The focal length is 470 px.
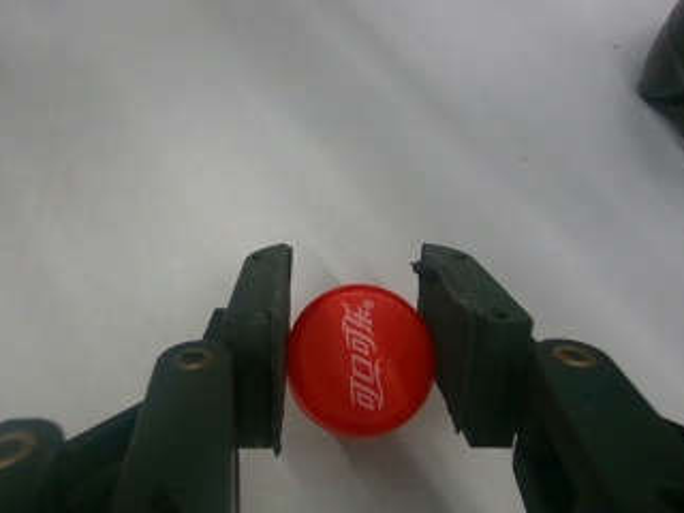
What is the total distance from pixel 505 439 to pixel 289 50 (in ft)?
0.409

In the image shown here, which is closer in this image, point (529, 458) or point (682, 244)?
point (529, 458)

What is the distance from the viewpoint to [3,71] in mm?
146

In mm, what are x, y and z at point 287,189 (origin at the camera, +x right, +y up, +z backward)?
(-15, 19, -129)

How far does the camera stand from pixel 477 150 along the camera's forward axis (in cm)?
13.2

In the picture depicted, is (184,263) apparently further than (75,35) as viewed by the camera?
No

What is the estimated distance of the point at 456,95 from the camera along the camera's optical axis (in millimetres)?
138

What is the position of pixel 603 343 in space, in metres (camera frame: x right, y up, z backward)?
(0.062, -0.020, -0.113)

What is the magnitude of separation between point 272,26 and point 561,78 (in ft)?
0.295

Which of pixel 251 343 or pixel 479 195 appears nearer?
pixel 251 343

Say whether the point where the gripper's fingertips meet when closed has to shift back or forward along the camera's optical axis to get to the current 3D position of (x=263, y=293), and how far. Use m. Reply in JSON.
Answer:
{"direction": "back", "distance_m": 0.034}

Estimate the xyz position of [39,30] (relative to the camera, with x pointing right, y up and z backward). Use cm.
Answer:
(-10.4, 7.7, -15.2)

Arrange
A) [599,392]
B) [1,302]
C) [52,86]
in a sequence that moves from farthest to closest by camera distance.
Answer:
[52,86] → [1,302] → [599,392]

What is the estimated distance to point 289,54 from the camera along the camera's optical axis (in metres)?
0.145

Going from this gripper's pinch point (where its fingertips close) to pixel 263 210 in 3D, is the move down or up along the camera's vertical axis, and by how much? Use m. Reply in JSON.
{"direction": "up", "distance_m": 0.019}

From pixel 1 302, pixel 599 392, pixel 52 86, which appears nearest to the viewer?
pixel 599 392

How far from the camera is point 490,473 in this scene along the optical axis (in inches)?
4.10

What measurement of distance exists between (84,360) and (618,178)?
147 mm

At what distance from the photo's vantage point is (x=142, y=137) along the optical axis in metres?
0.136

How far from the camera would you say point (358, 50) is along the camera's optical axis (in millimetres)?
145

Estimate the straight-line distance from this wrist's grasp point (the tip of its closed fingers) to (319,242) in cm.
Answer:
1.7

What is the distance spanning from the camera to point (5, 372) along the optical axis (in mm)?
113

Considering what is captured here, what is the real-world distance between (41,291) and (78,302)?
11mm

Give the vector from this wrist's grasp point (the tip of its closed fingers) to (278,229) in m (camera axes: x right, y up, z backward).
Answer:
(-0.019, 0.014, -0.012)

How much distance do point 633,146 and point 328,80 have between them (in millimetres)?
88

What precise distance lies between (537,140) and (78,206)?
0.131m

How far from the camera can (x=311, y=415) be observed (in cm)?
8.2
